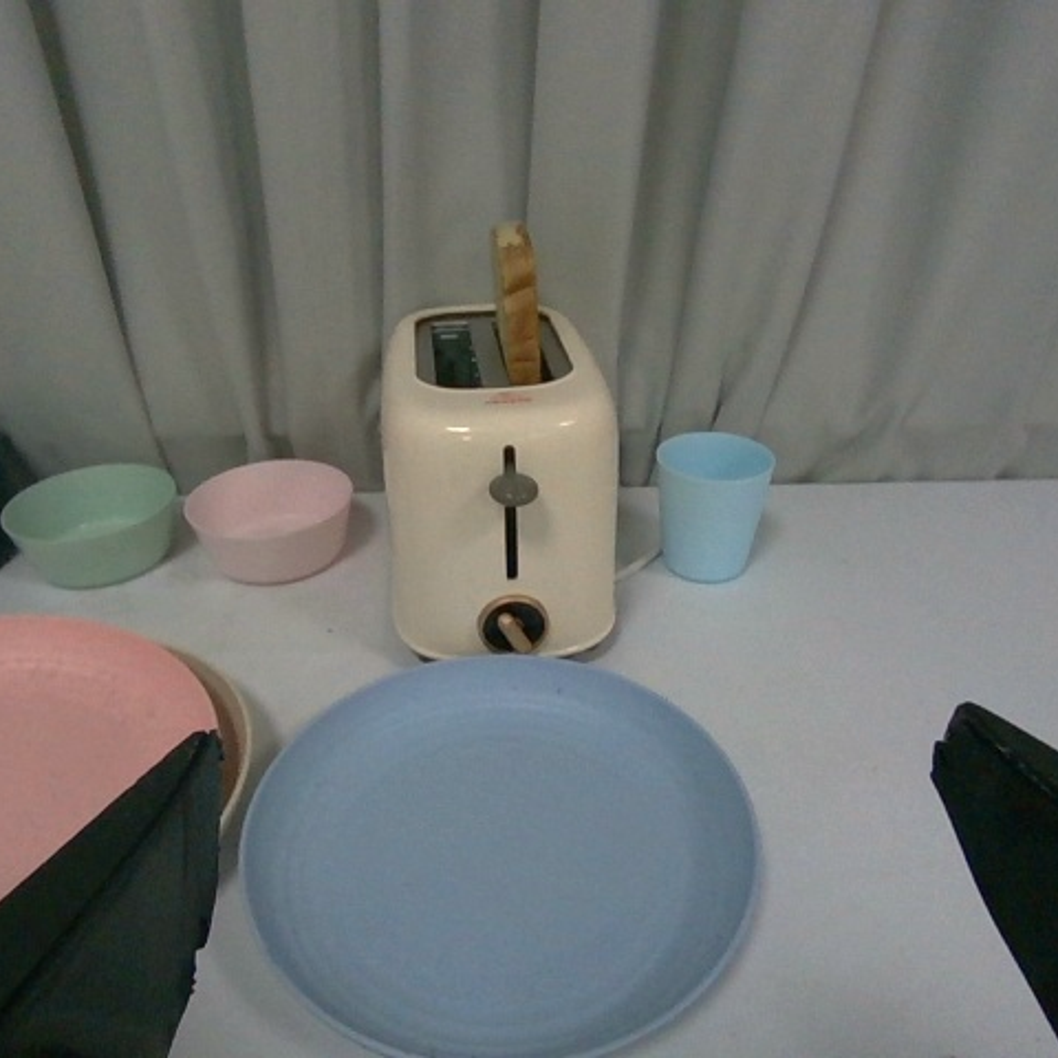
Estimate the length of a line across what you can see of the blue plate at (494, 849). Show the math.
Real size ≈ 22.2 cm
Edges: (241, 857), (757, 857)
Size in pixels = 757 − 241 = 516 px
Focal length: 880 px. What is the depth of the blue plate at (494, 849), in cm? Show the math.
Depth = focal length × real size / size in pixels = 880 × 22.2 / 516 = 37.9 cm
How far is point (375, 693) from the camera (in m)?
0.464
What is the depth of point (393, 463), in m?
0.472
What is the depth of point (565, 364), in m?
0.501
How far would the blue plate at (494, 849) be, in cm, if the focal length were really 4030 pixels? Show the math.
Depth = focal length × real size / size in pixels = 4030 × 22.2 / 516 = 173.4 cm
